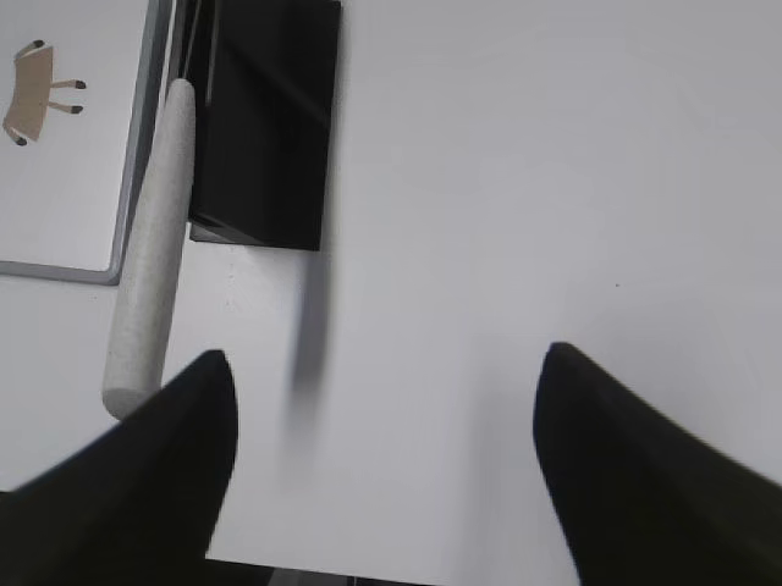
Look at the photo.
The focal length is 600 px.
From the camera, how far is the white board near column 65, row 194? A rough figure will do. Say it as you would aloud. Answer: Thirty-six centimetres.
